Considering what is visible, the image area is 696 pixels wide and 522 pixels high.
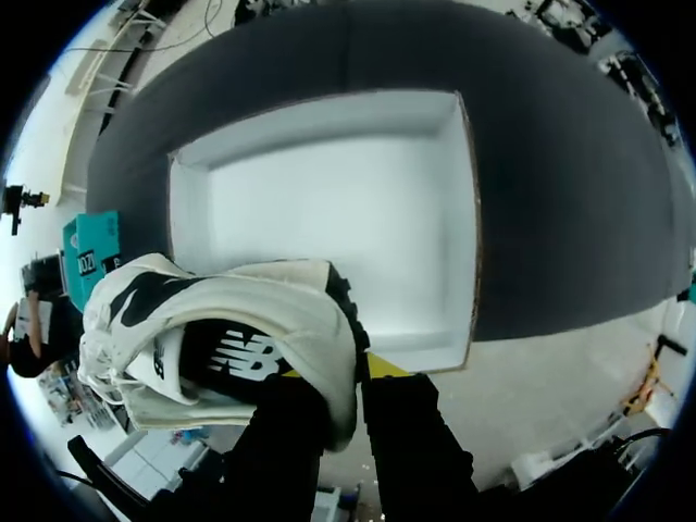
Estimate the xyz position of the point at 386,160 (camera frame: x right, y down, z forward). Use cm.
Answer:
(5.0, -14.2, 28.1)

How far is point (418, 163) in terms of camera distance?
0.901 ft

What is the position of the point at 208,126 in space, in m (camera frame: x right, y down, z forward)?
(-0.264, -0.264, 0.313)

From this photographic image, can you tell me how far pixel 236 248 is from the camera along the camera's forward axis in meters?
0.337

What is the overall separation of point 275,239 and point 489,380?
43.5 cm

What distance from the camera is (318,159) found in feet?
0.967

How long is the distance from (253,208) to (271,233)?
5.0 cm

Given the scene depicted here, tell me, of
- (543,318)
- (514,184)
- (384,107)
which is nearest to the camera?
(384,107)

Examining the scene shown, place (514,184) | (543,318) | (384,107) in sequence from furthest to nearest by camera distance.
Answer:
1. (543,318)
2. (514,184)
3. (384,107)

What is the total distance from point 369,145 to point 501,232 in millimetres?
222

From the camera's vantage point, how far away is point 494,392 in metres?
0.323

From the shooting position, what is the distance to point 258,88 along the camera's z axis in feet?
0.943

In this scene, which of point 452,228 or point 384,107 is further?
point 452,228

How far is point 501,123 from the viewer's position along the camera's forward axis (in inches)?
9.43

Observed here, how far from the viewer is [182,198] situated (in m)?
0.258

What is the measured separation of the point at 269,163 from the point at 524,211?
389 millimetres

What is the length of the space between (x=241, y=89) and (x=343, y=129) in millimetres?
233

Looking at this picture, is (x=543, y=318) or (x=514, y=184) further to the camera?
(x=543, y=318)

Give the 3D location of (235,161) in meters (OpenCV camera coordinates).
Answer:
(-0.185, -0.171, 0.314)

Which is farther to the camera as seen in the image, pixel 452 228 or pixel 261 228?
pixel 261 228

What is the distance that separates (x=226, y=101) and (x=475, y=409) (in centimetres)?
75.3

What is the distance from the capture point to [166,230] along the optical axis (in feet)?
1.196

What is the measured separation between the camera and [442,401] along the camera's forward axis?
33.8 centimetres
